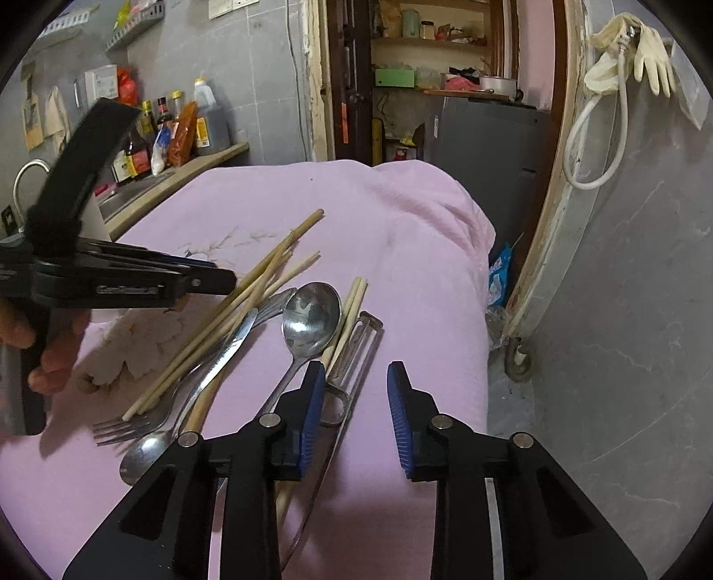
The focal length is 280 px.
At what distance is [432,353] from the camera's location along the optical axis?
15.2 cm

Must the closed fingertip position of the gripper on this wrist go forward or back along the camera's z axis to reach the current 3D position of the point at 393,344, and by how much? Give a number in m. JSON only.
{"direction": "forward", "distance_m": 0.030}

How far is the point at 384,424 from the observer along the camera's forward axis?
0.123 metres

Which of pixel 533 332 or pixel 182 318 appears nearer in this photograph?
pixel 182 318

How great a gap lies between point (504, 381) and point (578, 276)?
0.473 m

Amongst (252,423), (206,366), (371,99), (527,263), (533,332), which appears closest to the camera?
(252,423)

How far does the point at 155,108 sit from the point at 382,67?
1.469 meters

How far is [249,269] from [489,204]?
1.105 m

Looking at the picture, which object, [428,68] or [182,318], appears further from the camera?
[428,68]

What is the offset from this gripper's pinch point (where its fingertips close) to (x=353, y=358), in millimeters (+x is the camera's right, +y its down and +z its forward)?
(-2, -3, 21)

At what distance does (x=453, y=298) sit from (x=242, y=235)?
0.214m

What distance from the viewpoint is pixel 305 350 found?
154 millimetres

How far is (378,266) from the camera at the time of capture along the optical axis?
0.214 metres

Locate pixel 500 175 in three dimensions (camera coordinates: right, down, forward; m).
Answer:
(0.601, -0.503, 0.925)

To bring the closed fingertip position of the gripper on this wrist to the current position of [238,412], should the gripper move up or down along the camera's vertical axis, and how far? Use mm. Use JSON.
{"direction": "down", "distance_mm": 27}

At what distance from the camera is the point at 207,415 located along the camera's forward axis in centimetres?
13.0

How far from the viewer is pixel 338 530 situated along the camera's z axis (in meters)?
0.087

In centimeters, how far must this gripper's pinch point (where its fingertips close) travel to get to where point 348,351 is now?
2.5

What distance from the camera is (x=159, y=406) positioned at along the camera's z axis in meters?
0.135

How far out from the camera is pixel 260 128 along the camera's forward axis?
2.166 ft

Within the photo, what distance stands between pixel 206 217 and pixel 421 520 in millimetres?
367

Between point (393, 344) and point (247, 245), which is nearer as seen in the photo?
point (393, 344)

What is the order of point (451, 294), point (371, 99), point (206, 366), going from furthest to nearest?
point (371, 99) > point (451, 294) > point (206, 366)

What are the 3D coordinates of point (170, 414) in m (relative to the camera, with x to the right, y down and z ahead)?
(-0.115, 0.073, 0.132)

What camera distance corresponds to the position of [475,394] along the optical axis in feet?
0.436

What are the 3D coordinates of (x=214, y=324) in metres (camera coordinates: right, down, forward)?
(-0.103, 0.020, 0.182)

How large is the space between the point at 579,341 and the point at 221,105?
1.267 metres
